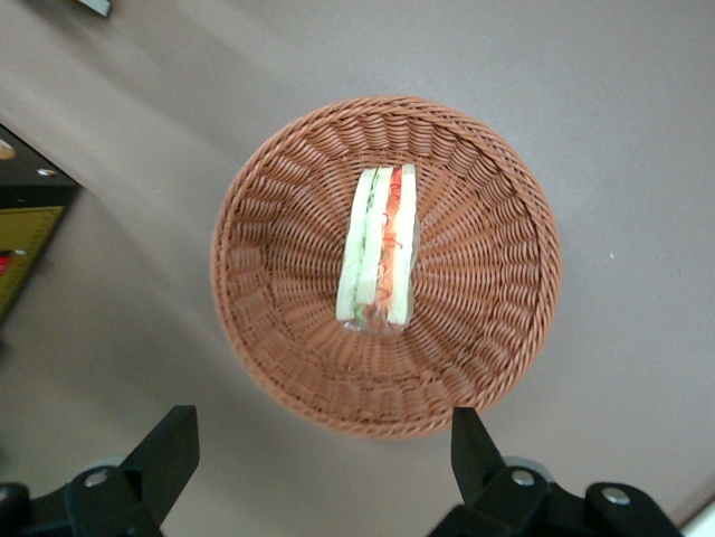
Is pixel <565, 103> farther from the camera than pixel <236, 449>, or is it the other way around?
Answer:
pixel <236, 449>
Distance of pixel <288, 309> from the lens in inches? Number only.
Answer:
16.6
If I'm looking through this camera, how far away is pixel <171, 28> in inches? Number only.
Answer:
15.5
